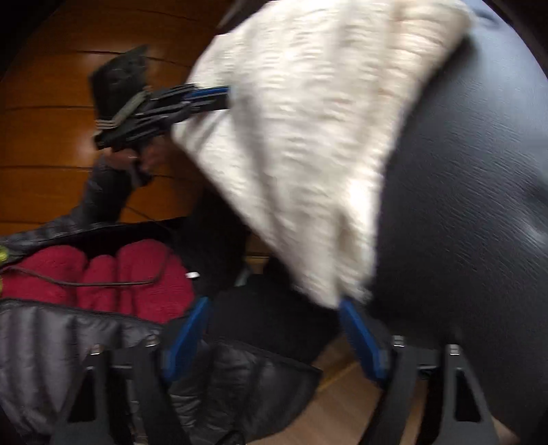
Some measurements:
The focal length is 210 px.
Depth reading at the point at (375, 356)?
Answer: Around 67 mm
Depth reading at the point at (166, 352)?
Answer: Around 68 mm
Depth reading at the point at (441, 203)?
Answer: Around 74 mm
